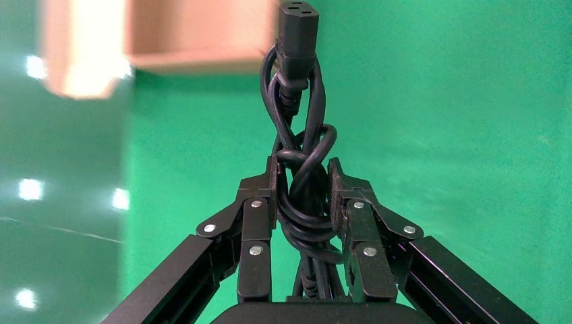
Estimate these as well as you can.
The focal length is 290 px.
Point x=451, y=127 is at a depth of 0.291 meters.
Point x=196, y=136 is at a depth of 0.368 meters.
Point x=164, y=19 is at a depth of 0.373 meters.
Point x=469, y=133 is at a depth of 0.286 meters.
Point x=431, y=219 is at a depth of 0.301 meters.
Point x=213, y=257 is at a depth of 0.106 meters.
